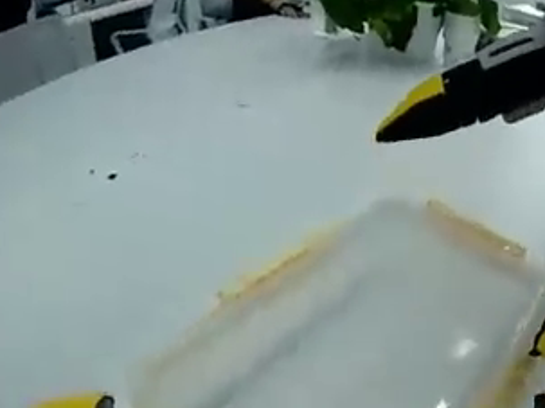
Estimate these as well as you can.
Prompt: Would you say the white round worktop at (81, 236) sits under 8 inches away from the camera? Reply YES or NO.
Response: NO

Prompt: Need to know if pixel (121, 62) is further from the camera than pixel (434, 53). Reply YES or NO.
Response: YES

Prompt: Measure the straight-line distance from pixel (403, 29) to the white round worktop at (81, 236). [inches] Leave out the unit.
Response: 23.4

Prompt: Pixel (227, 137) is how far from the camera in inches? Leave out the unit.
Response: 17.0

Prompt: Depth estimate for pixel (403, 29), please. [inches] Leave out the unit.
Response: 23.6

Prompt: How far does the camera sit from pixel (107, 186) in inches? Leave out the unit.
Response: 14.6

